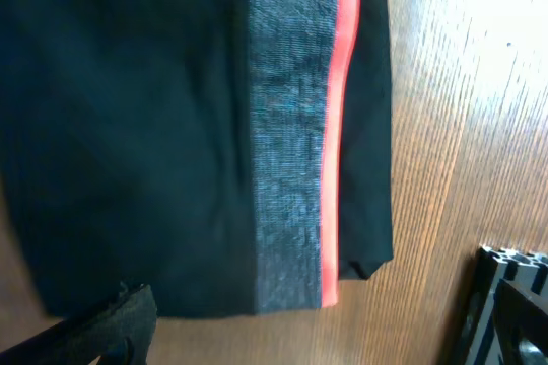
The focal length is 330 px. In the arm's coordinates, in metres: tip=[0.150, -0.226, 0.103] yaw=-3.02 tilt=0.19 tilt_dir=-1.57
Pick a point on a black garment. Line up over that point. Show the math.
Black garment: at (139, 92)
Going straight down, the gripper lands at: (308, 207)
Gap right in the image ≈ -0.096 m
Gap up in the image ≈ 0.060 m
Image right, in the arm's axes = (cos(yaw), sin(yaw)) = (cos(-3.02), sin(-3.02)) = (-0.993, -0.121)
Image up, in the arm's axes = (-sin(yaw), cos(yaw)) = (0.121, -0.993)
Move = gap right * image right + gap up * image up = -0.096 * (-0.993, -0.121) + 0.060 * (0.121, -0.993) = (0.103, -0.048) m
Goal = tip + move = (0.150, -0.226) + (0.103, -0.048) = (0.253, -0.274) m
Distance to move = sqrt(0.103^2 + (-0.048)^2) = 0.114 m
Already lined up (within 0.02 m)? 0.114 >= 0.02, so no
